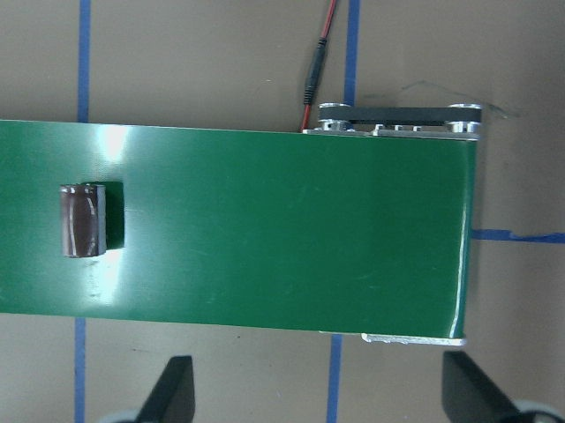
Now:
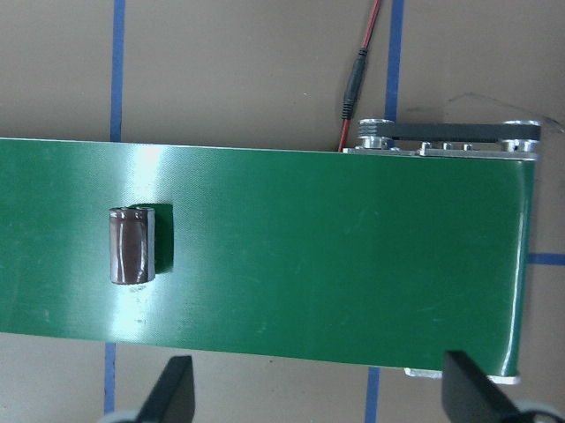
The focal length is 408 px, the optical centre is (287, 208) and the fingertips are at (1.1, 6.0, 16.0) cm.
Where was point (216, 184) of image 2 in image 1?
[166, 162]
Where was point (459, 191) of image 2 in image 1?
[408, 169]
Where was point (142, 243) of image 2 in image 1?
[93, 218]
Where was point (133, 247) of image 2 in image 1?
[84, 221]
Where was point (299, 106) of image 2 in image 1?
[263, 91]
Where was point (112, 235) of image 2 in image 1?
[63, 210]
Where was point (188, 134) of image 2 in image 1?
[152, 116]
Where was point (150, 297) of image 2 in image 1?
[102, 272]
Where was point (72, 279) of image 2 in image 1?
[25, 256]
